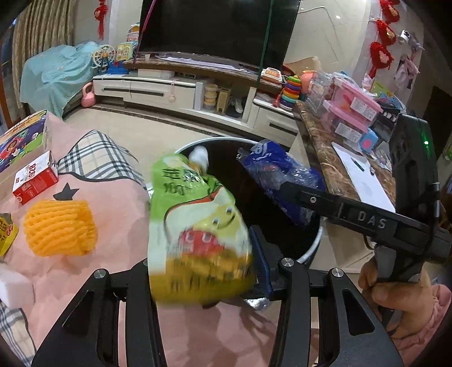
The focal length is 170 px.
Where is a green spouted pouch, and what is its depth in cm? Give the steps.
Location: (195, 226)
Opposite edges: (149, 233), (244, 222)
Apparent size = √((244 - 149)² + (233 - 222)²) = 96 px
Actual size ≈ 5.2 cm
Depth = focal length × actual size / apparent size = 170 × 5.2 / 96 = 9.2 cm
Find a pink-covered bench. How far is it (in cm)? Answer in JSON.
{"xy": [119, 214], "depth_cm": 16.7}
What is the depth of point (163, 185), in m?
0.111
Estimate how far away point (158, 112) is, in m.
1.260
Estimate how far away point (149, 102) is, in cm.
119.3
